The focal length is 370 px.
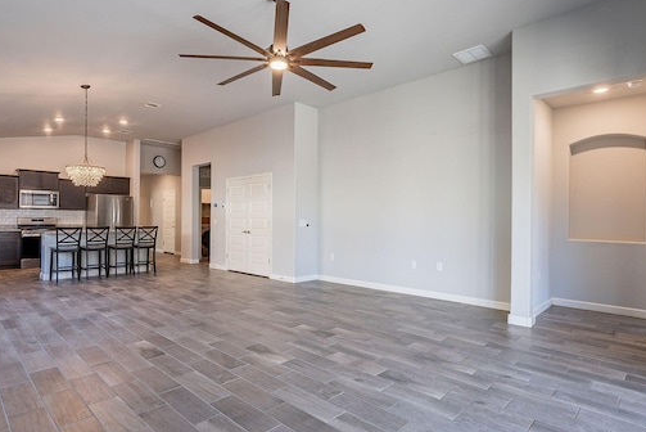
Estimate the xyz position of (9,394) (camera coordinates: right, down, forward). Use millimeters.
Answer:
(-2105, 1193, 2445)

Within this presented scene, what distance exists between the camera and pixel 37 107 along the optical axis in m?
6.21

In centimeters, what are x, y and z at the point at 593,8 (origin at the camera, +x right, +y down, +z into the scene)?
(268, -205, 375)

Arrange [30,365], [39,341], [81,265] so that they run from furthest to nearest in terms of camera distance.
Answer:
[81,265]
[39,341]
[30,365]

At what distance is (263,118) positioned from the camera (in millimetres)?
7390

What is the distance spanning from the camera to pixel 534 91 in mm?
4105

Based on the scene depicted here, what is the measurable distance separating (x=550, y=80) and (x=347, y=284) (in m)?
4.24

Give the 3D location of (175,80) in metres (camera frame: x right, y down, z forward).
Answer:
(-2.15, -1.97, 5.34)

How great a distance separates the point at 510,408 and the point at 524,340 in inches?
60.9

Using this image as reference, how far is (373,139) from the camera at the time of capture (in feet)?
20.8

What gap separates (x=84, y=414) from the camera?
222 cm

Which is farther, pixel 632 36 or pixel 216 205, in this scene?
pixel 216 205

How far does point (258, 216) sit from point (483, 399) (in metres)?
5.68

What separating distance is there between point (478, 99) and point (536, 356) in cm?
335

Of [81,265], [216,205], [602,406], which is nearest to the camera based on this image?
[602,406]

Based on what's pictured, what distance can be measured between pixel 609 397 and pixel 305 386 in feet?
6.79

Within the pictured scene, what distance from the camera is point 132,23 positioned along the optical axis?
3.67 m

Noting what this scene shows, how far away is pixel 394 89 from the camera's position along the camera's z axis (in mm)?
5992

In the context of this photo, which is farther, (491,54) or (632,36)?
(491,54)

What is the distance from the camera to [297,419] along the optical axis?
2.23 meters

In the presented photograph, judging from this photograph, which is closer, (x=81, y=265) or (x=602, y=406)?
(x=602, y=406)

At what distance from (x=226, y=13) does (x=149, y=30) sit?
0.89 metres

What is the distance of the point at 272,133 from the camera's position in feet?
23.7
